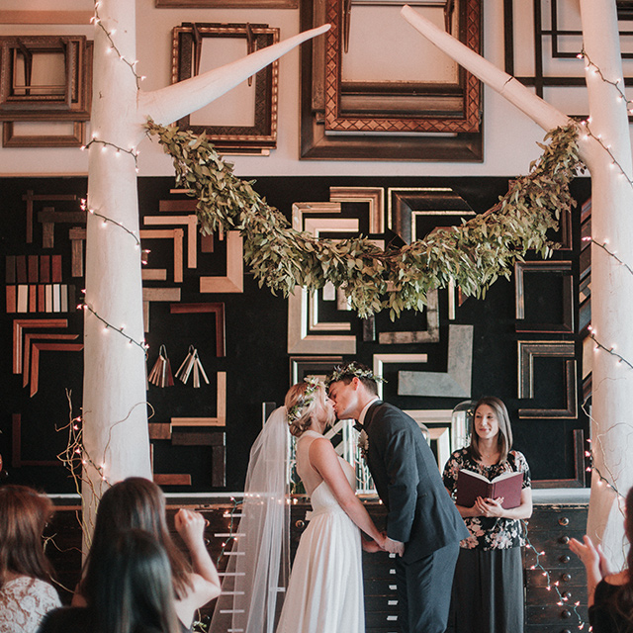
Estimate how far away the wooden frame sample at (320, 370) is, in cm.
447.3
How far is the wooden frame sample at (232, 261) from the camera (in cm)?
451.6
